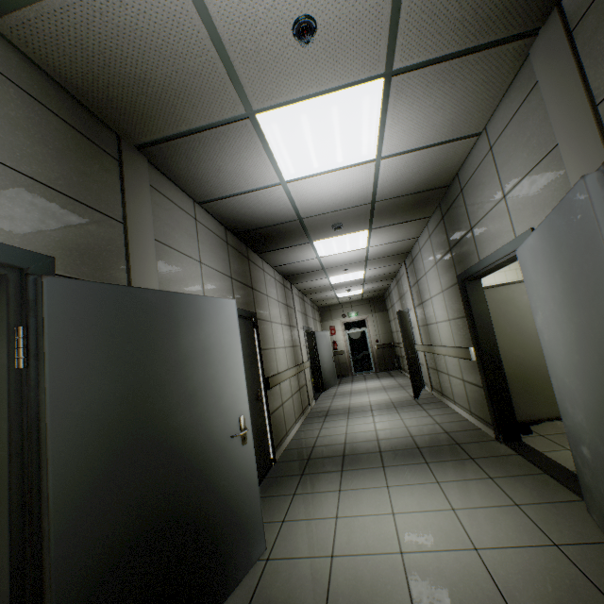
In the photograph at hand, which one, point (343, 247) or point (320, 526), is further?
point (343, 247)

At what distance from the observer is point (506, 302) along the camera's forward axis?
13.2 feet

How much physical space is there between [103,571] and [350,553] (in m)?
1.65

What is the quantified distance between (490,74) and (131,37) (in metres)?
2.39

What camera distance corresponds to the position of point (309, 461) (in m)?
4.15

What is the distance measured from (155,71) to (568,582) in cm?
382

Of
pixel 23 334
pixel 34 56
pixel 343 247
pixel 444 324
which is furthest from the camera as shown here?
pixel 343 247

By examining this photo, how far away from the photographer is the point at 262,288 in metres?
5.39

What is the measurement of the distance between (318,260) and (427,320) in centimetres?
265

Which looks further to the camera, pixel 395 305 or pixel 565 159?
pixel 395 305

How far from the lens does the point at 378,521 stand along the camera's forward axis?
8.41ft

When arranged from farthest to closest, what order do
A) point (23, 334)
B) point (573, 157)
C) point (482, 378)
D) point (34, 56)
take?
point (482, 378) → point (573, 157) → point (34, 56) → point (23, 334)

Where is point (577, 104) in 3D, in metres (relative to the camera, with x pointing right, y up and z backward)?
(1.62, 1.16, -1.78)

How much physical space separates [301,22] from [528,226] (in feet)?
7.32

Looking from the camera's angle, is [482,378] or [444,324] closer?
[482,378]

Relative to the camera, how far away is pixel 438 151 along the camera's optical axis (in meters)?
3.10

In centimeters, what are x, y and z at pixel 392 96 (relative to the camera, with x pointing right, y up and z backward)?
(68, 156, -229)

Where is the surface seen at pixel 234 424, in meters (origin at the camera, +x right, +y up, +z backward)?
(-0.52, -0.95, -2.35)

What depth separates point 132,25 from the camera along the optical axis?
1552 millimetres

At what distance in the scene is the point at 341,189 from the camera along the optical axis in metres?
3.55

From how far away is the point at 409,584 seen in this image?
1.87 meters

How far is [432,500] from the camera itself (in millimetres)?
2746

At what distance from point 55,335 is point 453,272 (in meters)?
4.51
